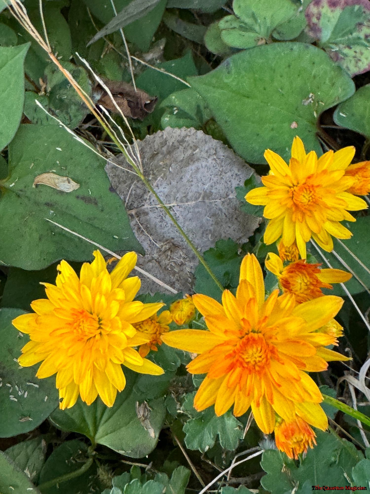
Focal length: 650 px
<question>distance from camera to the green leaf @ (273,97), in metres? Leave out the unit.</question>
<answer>0.235</answer>
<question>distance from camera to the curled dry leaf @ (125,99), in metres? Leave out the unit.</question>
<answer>0.256</answer>
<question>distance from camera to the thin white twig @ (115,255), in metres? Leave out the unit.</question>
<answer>0.223</answer>
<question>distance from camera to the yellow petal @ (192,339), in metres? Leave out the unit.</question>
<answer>0.179</answer>
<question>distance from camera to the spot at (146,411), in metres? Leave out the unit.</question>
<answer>0.219</answer>
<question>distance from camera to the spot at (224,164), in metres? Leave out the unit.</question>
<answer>0.246</answer>
